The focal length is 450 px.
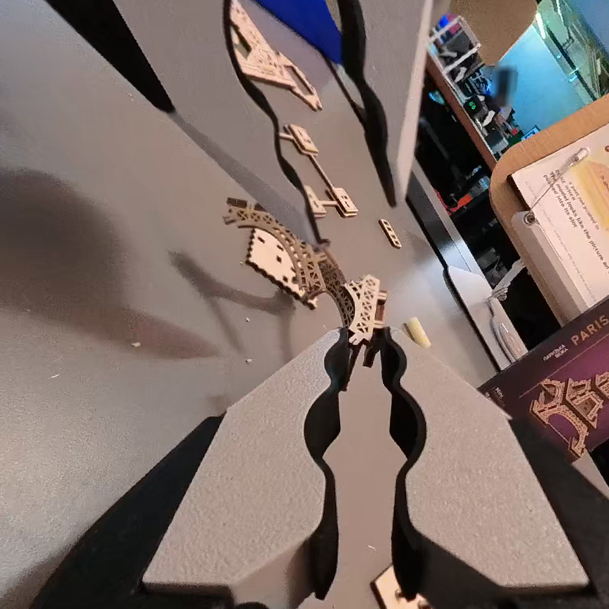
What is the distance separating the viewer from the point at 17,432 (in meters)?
0.12

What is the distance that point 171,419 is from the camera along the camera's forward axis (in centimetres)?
15.6

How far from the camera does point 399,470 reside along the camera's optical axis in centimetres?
22.7

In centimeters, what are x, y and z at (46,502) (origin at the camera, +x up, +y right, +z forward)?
(-5.3, -6.4, 11.8)

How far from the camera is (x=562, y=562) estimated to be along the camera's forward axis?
5.6 cm

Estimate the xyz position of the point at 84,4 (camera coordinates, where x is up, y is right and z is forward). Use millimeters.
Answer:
(60, -44, 113)

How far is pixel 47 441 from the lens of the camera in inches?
5.03

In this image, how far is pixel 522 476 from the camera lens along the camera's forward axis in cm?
7.2

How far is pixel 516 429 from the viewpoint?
0.08 meters

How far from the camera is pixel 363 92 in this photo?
0.14m

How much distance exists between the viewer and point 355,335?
0.457 ft

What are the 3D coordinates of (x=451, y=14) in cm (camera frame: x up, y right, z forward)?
(109.9, 60.5, 189.2)
